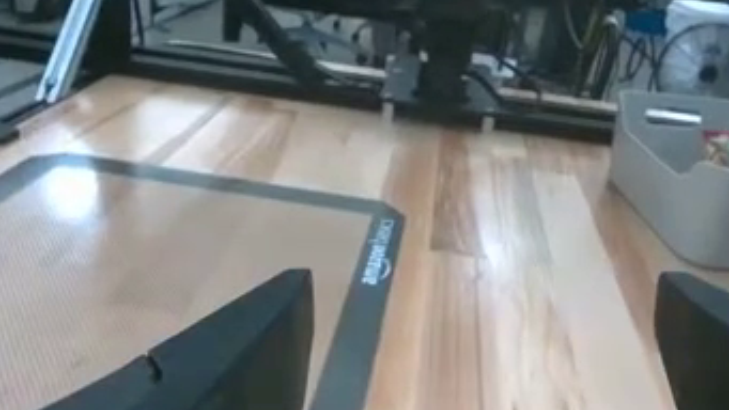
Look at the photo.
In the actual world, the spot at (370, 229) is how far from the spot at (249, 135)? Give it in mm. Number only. 202
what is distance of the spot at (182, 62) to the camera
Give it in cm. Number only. 78
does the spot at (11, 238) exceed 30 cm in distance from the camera Yes
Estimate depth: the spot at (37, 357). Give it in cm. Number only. 35
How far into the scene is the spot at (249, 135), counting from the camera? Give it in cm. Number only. 66
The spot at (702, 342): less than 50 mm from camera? No
